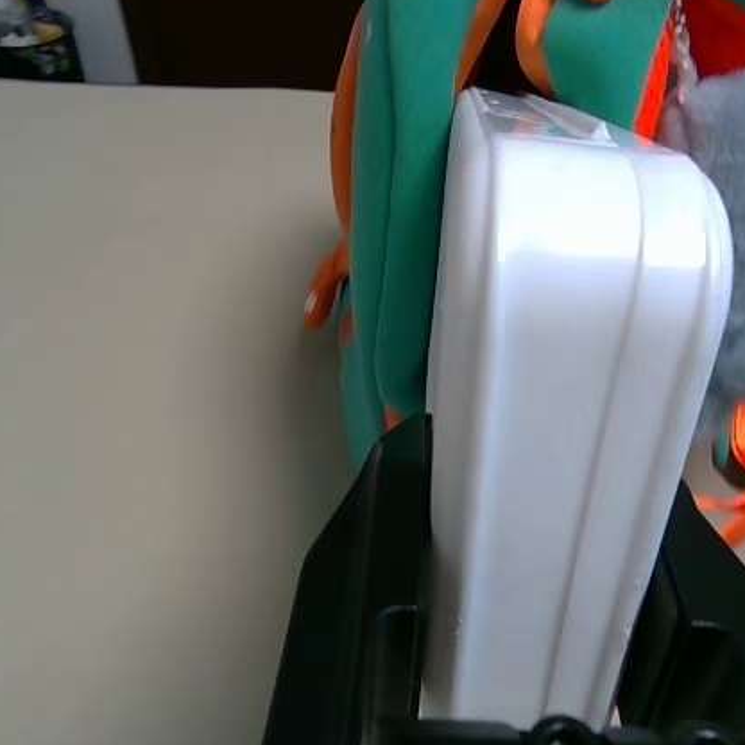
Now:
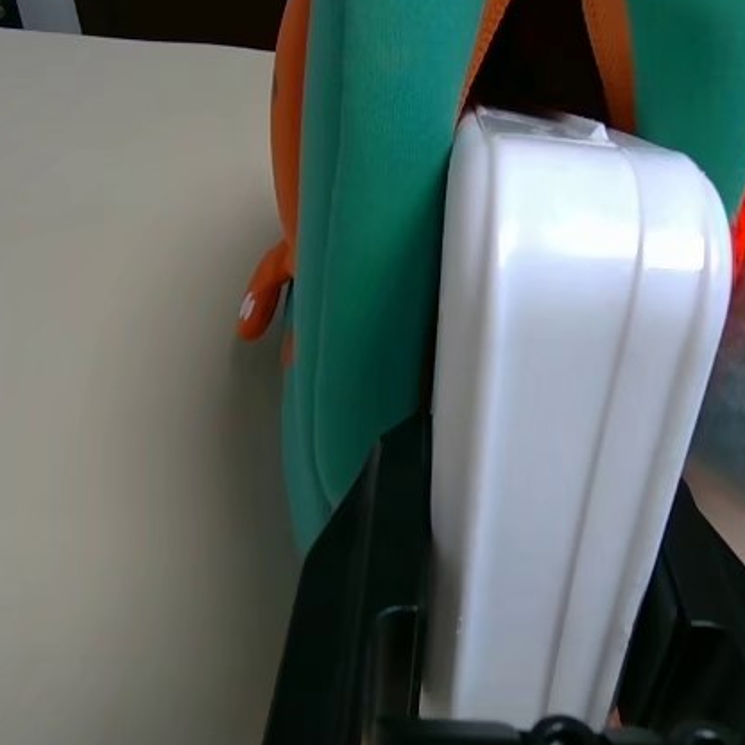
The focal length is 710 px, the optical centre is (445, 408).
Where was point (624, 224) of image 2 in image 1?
moved
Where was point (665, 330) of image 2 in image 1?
moved
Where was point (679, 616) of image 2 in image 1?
on the gripper
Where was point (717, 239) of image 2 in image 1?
on the gripper
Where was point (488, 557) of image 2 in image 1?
moved
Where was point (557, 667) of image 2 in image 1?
moved
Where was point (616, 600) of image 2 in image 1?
moved
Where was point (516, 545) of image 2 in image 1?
moved
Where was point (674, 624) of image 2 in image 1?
on the gripper
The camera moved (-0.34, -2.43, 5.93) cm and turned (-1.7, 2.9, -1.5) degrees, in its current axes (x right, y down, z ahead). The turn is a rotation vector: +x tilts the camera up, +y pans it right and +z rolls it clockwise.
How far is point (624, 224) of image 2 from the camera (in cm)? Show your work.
In image 1: it moved, so can't triangulate
Depth ≈ 7.3 cm
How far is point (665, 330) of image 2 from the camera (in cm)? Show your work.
In image 1: it moved, so can't triangulate
Depth ≈ 7.5 cm
